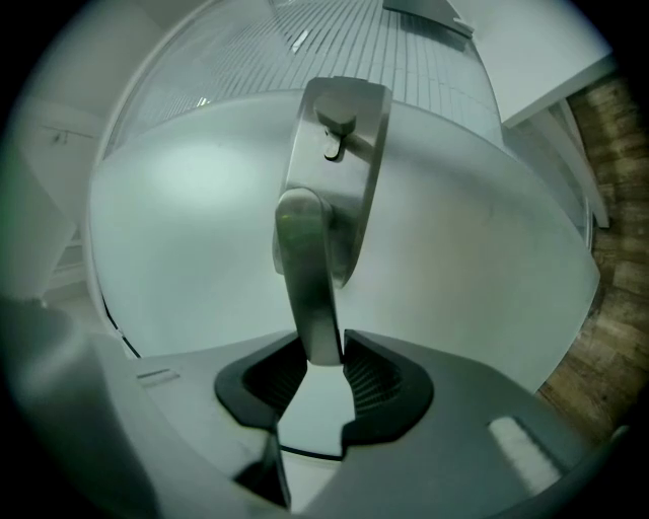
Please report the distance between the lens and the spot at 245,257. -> Its depth is about 0.223 m.
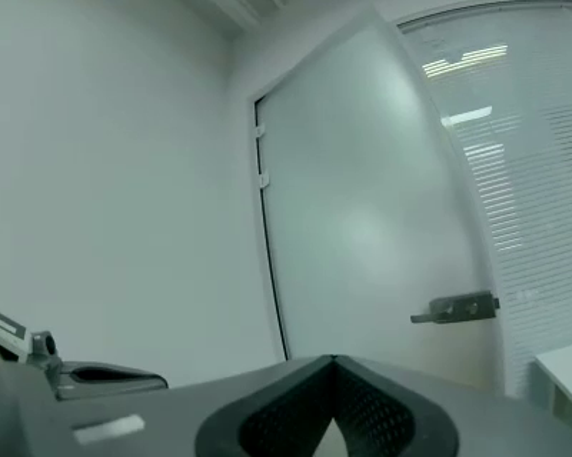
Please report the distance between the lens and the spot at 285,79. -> Its depth is about 1.221 m.
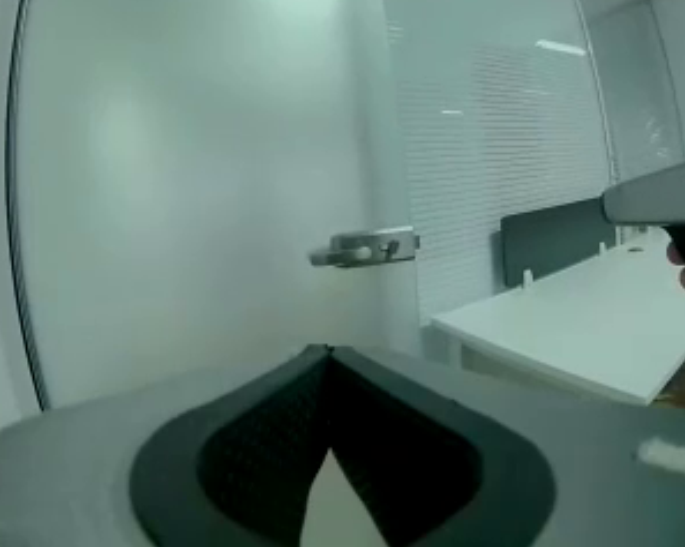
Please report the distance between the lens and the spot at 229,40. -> Its depth is about 0.671 m.
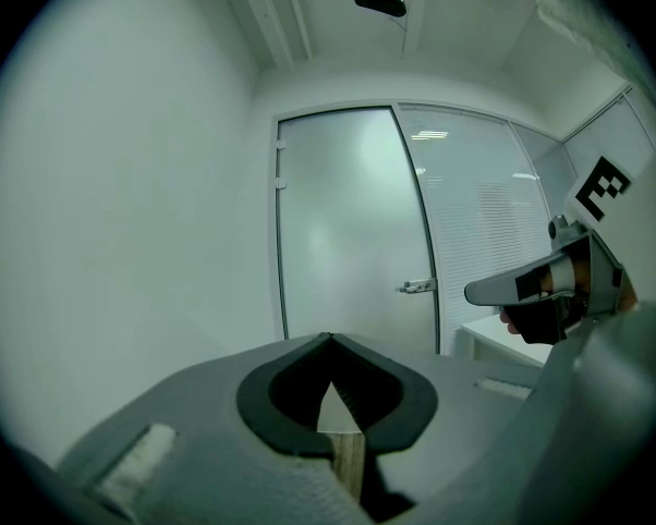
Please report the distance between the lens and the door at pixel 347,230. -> Its depth is about 0.899 m.
